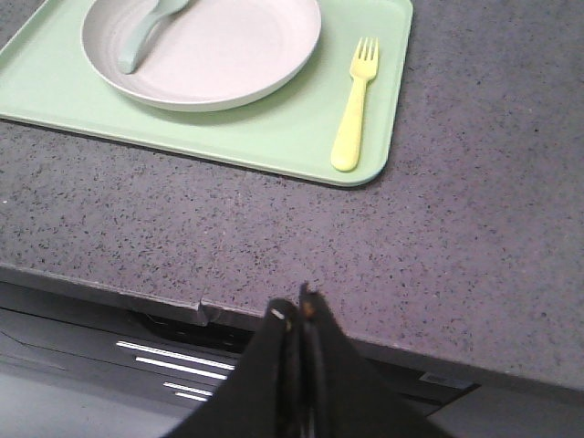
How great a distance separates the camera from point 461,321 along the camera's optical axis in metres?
0.30

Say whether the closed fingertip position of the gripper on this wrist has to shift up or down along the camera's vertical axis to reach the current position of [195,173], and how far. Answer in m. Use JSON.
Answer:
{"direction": "up", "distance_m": 0.060}

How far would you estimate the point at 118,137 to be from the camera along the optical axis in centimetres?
38.1

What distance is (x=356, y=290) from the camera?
0.32 m

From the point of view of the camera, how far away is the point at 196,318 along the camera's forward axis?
0.32 m

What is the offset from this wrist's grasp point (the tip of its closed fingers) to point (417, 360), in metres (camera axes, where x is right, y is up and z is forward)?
(0.082, -0.070, 0.185)

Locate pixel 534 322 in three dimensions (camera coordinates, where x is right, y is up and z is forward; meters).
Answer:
(0.164, -0.076, 0.303)

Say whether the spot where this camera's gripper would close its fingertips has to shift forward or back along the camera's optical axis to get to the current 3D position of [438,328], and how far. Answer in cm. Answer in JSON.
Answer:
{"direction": "forward", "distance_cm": 18.5}

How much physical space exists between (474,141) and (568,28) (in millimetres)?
201

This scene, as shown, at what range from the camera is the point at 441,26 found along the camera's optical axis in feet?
1.54

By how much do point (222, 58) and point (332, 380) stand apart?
0.41 m

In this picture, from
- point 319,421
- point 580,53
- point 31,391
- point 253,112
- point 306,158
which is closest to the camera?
point 319,421

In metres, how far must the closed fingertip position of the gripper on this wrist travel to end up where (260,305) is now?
0.20

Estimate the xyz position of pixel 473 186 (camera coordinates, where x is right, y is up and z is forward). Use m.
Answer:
(0.147, 0.017, 0.362)

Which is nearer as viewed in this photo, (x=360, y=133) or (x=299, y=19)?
(x=360, y=133)

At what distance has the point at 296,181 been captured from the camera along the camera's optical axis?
0.37 metres

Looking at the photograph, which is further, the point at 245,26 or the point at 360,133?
the point at 245,26

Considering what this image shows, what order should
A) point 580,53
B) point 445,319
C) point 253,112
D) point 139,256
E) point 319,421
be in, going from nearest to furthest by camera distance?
point 319,421, point 445,319, point 139,256, point 253,112, point 580,53

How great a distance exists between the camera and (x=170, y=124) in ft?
1.30

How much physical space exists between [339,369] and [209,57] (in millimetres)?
409

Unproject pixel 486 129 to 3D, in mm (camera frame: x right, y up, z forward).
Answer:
(172, 69, 395)

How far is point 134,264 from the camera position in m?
0.33

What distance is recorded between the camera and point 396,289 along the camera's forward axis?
12.43 inches

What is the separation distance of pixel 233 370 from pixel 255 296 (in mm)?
236

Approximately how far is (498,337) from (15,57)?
0.49 metres

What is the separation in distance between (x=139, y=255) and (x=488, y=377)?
254 millimetres

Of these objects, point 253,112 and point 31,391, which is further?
point 31,391
